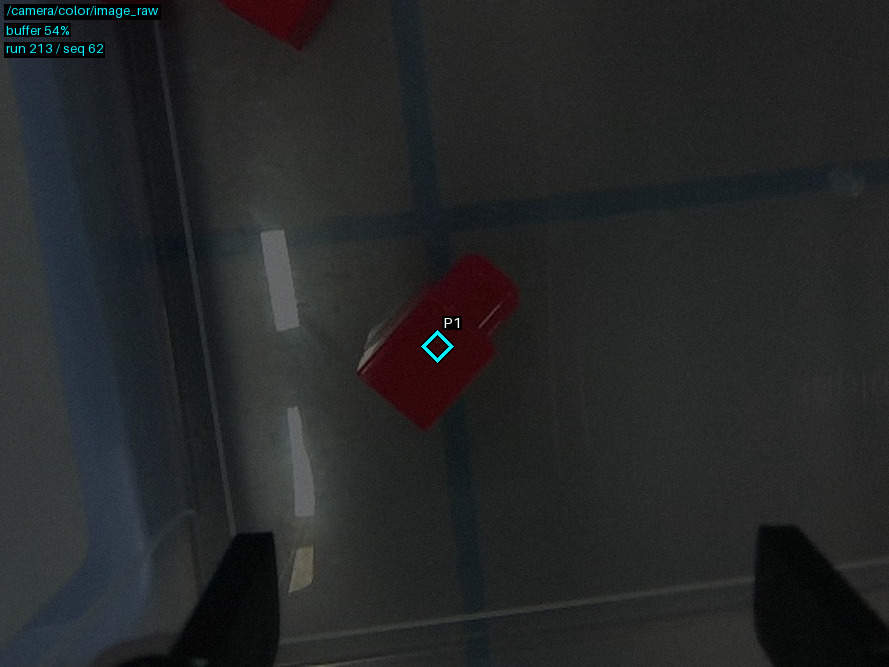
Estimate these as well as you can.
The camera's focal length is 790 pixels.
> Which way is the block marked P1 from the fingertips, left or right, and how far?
left by 17 mm
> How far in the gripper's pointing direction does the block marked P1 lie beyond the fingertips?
about 102 mm
